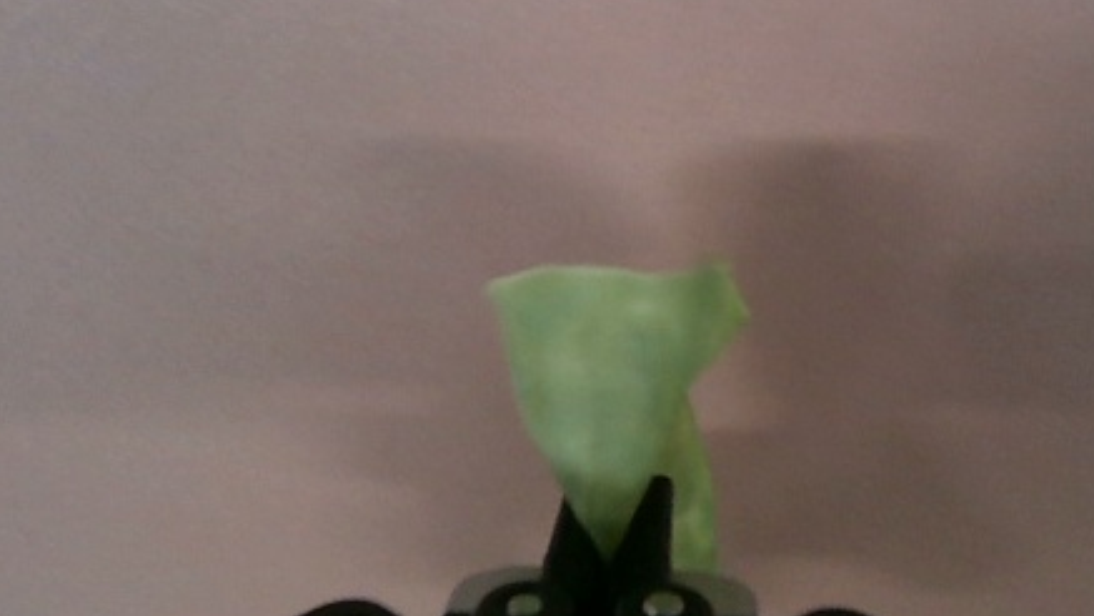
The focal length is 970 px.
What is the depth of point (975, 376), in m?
0.210
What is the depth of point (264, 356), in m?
0.227
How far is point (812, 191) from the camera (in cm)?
19.9
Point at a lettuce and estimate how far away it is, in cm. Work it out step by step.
Location: (609, 371)
Opposite edges: (616, 268), (620, 540)
Span in pixels = sqrt((620 - 616)^2 + (540 - 268)^2) = 272 px
True span ≈ 4.0 cm
Depth = focal length * true span / span in pixels = 970 * 4.0 / 272 = 14.3 cm
